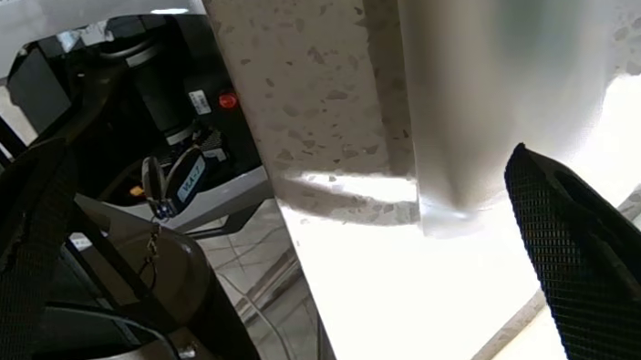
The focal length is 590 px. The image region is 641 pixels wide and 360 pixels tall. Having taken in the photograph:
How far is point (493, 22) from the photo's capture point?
0.122 metres

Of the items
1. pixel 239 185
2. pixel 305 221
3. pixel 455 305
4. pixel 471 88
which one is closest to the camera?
pixel 471 88

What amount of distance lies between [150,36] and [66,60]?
14.7cm

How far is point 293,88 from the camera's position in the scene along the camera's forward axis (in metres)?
0.133

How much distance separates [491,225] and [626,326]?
66 millimetres

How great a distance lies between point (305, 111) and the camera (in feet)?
0.449

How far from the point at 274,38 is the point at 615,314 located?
0.080 meters

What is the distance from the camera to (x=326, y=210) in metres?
0.157

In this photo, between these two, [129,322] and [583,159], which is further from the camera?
[129,322]

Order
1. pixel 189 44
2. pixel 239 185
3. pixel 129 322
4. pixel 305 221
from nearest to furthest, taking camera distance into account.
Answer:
pixel 305 221
pixel 129 322
pixel 189 44
pixel 239 185

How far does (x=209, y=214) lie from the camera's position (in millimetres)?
1029

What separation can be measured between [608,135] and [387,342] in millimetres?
93

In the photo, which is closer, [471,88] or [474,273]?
[471,88]

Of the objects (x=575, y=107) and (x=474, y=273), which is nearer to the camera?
(x=575, y=107)

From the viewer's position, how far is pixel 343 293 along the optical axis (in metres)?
0.179

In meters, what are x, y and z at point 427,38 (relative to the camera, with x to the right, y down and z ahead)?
(0.021, -0.029, 0.125)

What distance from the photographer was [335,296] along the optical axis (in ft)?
0.593

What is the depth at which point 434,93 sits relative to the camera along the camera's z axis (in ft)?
0.436

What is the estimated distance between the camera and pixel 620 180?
0.151 meters

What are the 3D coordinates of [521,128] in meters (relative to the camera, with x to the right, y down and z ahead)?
(0.044, -0.012, 0.139)

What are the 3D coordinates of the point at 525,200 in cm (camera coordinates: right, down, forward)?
(4.3, 0.4, 13.1)

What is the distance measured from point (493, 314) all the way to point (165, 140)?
0.830 meters
